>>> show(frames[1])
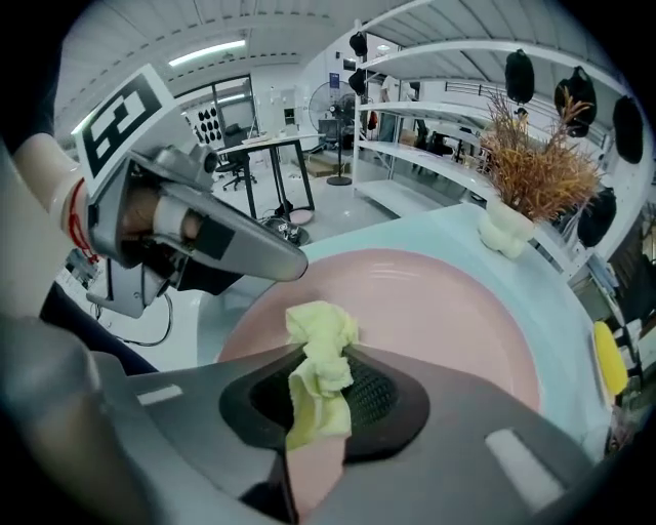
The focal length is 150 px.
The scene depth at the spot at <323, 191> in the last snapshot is 2.0 meters.
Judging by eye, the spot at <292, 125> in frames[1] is 2.9 meters from the camera.
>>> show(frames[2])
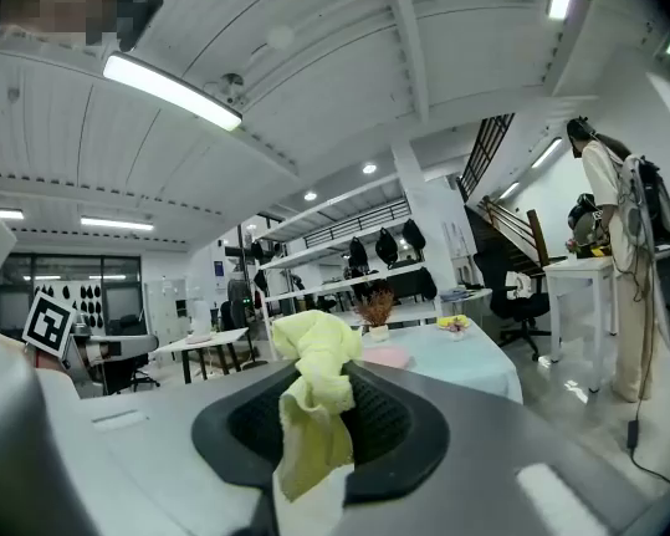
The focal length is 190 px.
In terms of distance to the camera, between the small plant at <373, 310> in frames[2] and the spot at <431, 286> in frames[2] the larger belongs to the spot at <431, 286> in frames[2].
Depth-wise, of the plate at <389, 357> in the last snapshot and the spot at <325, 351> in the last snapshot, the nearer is the spot at <325, 351> in the last snapshot.
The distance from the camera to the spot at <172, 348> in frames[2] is 1.1 meters.
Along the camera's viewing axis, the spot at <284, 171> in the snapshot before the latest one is 2.8 meters out.
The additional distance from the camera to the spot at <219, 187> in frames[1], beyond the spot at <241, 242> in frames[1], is 2.5 meters.
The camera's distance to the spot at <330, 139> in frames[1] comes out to 3.1 meters.
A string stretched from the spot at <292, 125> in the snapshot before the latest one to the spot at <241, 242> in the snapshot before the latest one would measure 4.5 meters.
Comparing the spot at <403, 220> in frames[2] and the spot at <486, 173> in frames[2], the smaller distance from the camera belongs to the spot at <403, 220> in frames[2].
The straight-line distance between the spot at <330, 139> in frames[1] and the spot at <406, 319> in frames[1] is 4.3 meters.
